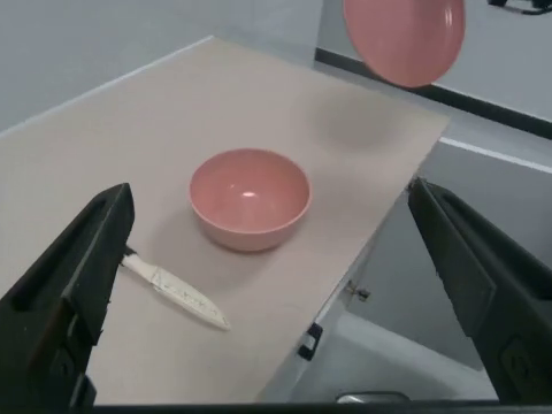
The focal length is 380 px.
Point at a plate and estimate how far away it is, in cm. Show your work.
Location: (403, 41)
Opposite edges: (352, 43), (461, 43)
Apparent size = 461 − 352 = 109 px
Real size ≈ 12.4 cm
Depth = focal length × real size / apparent size = 380 × 12.4 / 109 = 43.2 cm
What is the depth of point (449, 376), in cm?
112.7
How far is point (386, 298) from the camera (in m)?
1.018
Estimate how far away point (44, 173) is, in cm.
57.5
